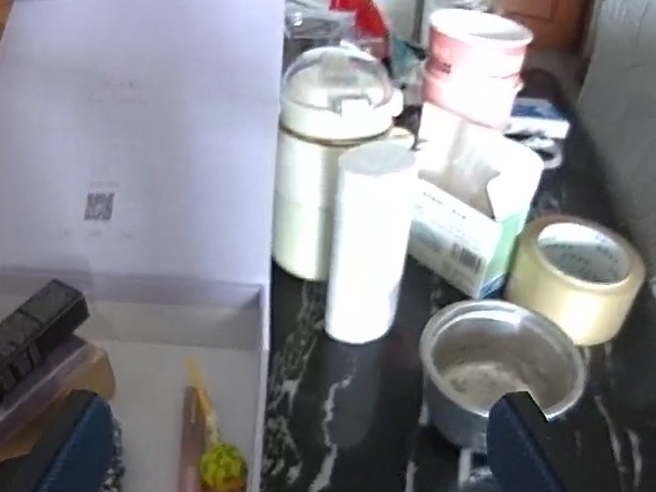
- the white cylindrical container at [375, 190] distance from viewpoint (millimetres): 338
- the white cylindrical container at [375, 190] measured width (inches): 1.8
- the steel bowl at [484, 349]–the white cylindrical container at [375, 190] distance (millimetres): 128
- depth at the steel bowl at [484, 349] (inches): 14.5
